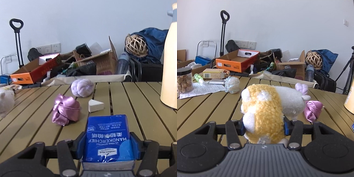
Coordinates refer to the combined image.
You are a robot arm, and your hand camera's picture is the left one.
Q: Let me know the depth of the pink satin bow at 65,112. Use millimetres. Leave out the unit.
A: 295
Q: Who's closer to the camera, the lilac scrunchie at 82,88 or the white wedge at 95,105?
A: white wedge
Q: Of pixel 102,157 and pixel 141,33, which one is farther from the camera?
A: pixel 141,33
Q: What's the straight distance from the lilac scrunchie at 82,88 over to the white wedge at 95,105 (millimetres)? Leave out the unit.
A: 101
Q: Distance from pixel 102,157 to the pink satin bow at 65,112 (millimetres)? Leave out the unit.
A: 206
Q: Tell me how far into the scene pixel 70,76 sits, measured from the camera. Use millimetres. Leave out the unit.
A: 691
